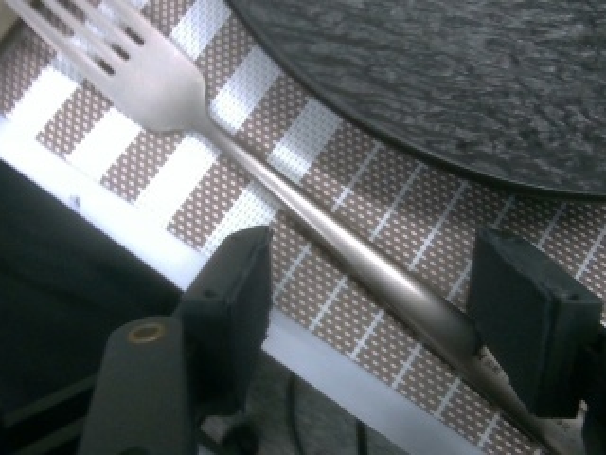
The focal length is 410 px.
Work out how far the striped mat at (595, 275) is from the fork at (330, 232). No need to be exact.
around 7 centimeters

Where along the depth axis is the point at (506, 209), counting from the camera? No need to be exact.
around 11 centimeters

I'd like the distance from the camera to the point at (601, 217). No need to be exact.
around 11 centimeters

Give me the depth of the point at (288, 137). No need to be exact.
around 11 centimeters

distance camera the fork at (330, 232)
No need to be exact.
around 11 centimeters

Of the point at (553, 285) and the point at (470, 304), which sits deeper in the scene?
the point at (470, 304)

From the camera, how far is the striped mat at (595, 275)? No need to be exact.
around 10 centimeters

Depth reading at the point at (563, 234)? No need to be exact.
around 11 centimeters

